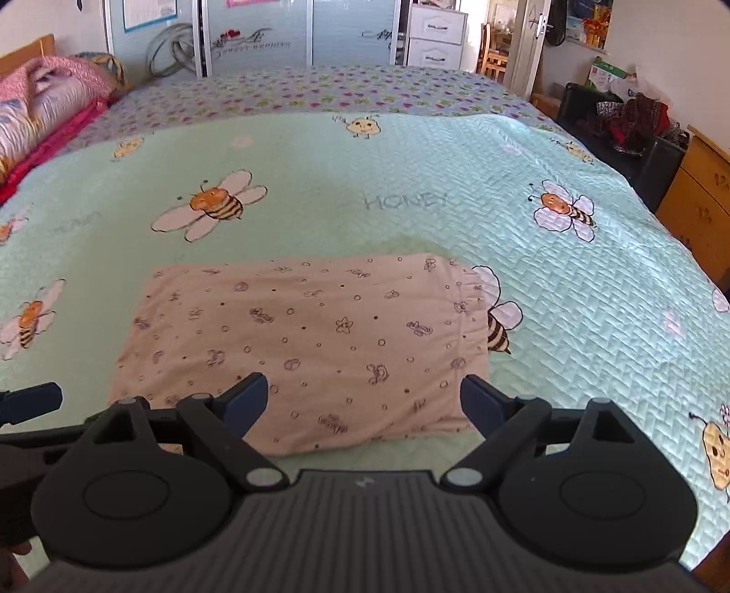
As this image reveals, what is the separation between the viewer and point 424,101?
0.833 m

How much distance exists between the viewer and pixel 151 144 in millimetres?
606

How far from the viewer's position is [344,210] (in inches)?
17.14

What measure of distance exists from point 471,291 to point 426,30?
2.161 metres

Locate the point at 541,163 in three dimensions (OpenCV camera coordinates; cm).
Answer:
(35.9, -27.5, 59.5)

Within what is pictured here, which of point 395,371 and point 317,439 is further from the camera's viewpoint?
point 395,371

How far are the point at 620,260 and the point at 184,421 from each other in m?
0.545

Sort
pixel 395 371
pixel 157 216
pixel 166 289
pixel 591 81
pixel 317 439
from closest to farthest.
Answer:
1. pixel 317 439
2. pixel 395 371
3. pixel 166 289
4. pixel 157 216
5. pixel 591 81

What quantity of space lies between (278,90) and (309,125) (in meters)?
0.376

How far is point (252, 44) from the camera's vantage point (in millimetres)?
1619

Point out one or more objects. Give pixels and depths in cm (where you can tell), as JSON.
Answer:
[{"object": "printed bee", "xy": [499, 324], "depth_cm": 32.0}, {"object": "wooden cabinet", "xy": [703, 200]}]

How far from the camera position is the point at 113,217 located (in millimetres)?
420

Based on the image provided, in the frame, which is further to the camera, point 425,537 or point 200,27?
point 200,27

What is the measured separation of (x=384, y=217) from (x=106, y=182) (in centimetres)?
56.1

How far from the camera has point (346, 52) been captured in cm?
177.3

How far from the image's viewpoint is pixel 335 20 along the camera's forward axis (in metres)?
1.592

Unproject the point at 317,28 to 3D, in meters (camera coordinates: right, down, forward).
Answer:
(-0.306, -1.681, 1.616)

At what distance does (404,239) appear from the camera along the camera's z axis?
40.1 cm
